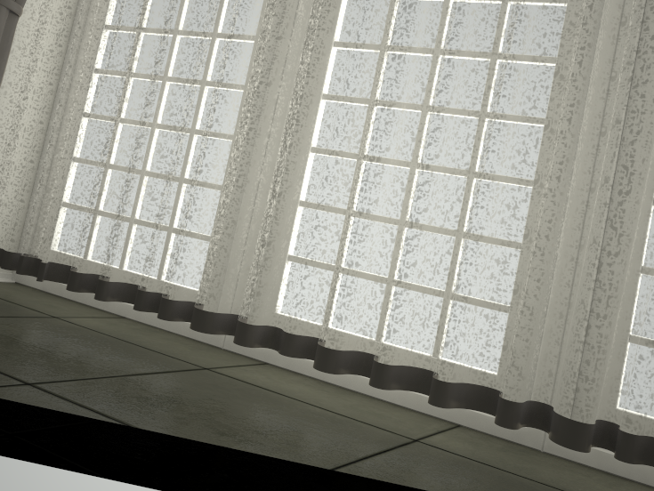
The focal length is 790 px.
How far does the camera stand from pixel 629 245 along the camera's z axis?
1.60 meters

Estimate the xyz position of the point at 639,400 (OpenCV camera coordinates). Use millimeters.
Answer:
(621, 307, 1588)

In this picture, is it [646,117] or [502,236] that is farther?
[502,236]

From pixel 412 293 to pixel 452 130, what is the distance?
398mm

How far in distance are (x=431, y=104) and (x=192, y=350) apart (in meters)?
1.02

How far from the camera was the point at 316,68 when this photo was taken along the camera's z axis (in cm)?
199

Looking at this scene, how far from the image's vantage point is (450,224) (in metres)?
1.87

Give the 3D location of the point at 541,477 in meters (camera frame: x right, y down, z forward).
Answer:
(0.46, 0.50, 1.75)

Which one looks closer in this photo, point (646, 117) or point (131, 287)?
point (646, 117)

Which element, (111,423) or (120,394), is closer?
(120,394)

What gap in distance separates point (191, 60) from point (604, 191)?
4.18ft

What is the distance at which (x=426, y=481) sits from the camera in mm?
1534

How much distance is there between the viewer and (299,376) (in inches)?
90.4

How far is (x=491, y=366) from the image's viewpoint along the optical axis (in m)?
1.81

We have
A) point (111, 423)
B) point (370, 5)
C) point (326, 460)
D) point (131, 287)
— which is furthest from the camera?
point (131, 287)

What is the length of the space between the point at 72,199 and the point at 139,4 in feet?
2.11

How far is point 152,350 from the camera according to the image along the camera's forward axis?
87.6 inches

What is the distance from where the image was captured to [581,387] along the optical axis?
1.61 meters

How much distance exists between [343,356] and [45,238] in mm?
1117

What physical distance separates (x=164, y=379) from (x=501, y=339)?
796mm

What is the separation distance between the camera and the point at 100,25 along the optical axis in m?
2.49

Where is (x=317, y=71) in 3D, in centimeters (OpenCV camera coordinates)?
(-3, -45, 199)

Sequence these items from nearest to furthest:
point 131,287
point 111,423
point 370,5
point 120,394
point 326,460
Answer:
point 326,460
point 120,394
point 111,423
point 370,5
point 131,287
